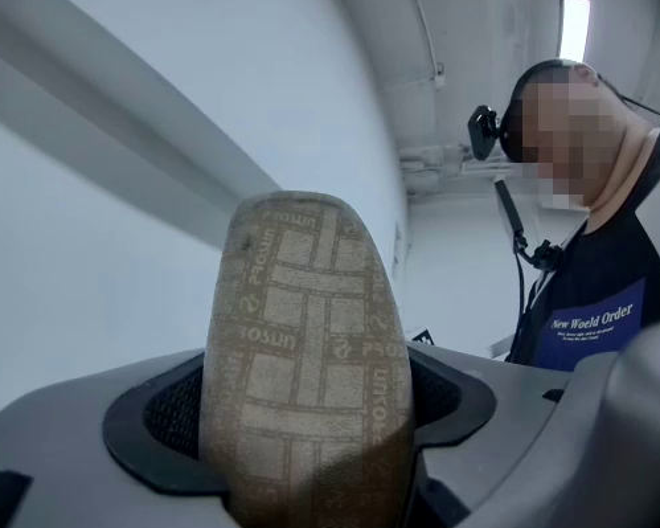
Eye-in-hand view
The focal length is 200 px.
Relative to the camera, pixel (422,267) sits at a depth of 2.582 m.
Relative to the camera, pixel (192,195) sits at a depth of 0.408 m.
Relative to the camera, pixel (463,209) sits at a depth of 2.555 m.
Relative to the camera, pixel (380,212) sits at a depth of 1.340 m.
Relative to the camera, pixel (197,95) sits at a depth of 0.225 m.
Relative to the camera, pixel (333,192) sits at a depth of 0.702 m.
